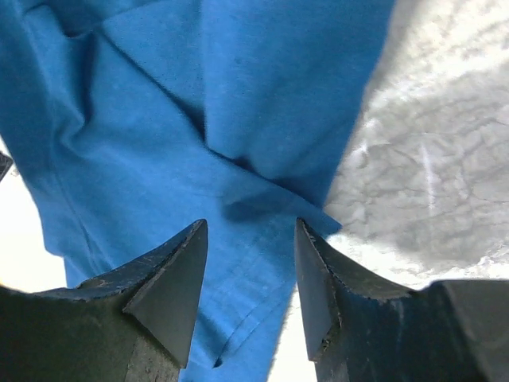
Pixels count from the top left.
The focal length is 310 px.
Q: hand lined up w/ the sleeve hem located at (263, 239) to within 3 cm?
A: yes
